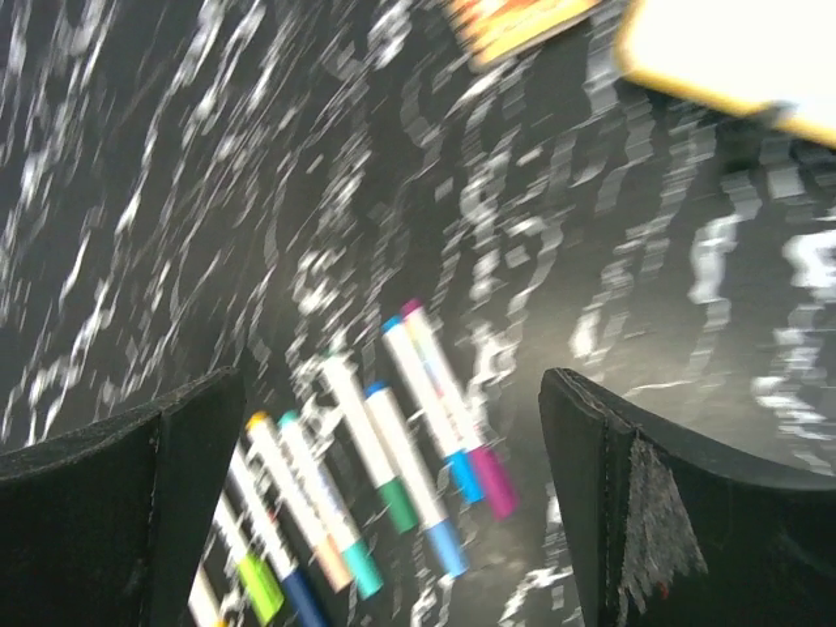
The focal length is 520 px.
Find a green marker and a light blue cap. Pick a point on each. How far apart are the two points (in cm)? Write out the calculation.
Green marker: at (265, 597), depth ≈ 32.2 cm
Light blue cap: at (442, 534), depth ≈ 30.0 cm
Gap across the image ≈ 12.1 cm
Depth gap = 32.2 - 30.0 = 2.2 cm
Distance = sqrt(gap across the image^2 + depth gap^2) = sqrt(12.1^2 + 2.2^2) = 12.3 cm
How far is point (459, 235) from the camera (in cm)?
33.7
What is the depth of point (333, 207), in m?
0.37
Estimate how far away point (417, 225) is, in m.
0.35
